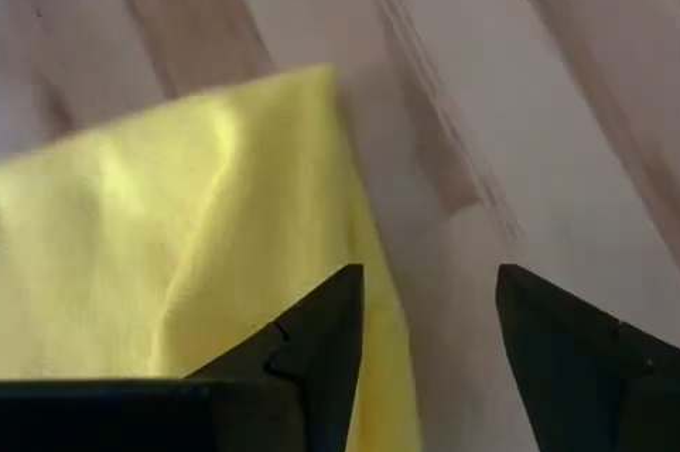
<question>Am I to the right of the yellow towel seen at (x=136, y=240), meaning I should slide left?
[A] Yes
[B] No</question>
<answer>[A]</answer>
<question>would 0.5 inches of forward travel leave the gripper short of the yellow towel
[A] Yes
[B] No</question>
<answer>[A]</answer>
